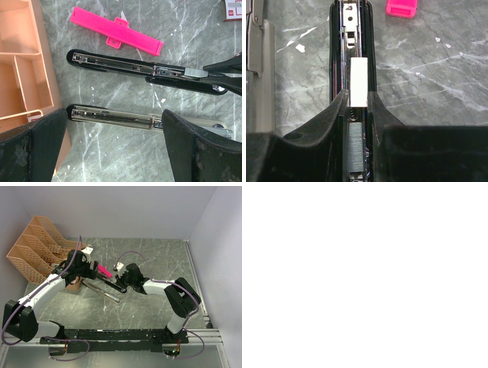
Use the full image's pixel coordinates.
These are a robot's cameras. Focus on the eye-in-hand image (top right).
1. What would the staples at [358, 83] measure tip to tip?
3.4 cm
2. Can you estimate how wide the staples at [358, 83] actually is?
1.2 cm
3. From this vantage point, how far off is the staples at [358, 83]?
14.7 cm
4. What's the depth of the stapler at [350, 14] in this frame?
16.8 cm
